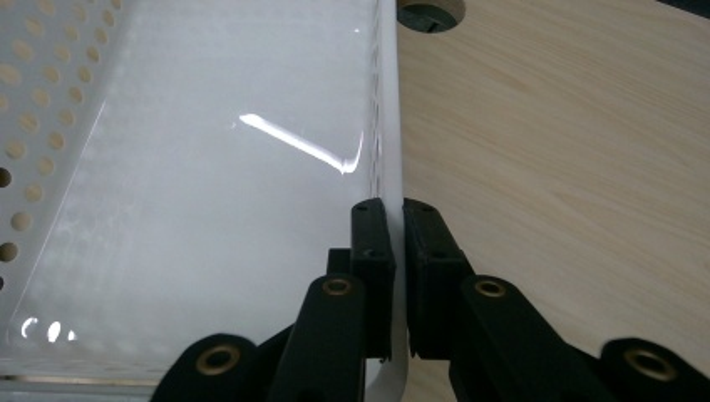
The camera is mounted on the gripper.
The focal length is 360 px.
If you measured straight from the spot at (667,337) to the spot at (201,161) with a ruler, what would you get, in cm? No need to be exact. ~24 centimeters
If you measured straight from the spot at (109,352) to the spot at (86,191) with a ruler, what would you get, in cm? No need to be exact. ~8 centimeters
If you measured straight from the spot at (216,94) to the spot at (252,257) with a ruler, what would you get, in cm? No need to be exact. ~10 centimeters
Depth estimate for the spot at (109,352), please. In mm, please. ~158 millimeters
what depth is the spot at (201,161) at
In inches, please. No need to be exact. ~8 inches
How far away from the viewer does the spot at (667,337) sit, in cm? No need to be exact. ~16 centimeters
